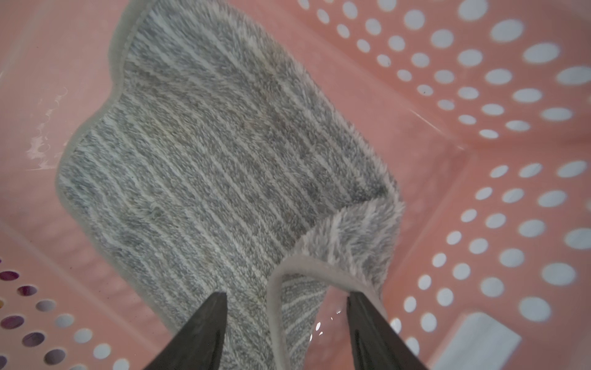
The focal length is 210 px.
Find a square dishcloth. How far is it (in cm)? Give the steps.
Position in the image: (207, 160)
Endpoints: (125, 279), (327, 99)
Size in pixels = sqrt((327 - 125)^2 + (279 - 99)^2) = 271 px
Real size: about 17.1 cm
Distance from the camera = focal length * real size / size in pixels = 210 * 17.1 / 271 = 13.3 cm
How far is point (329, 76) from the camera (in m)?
0.14
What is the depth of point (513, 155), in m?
0.12
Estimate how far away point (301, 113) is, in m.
0.12
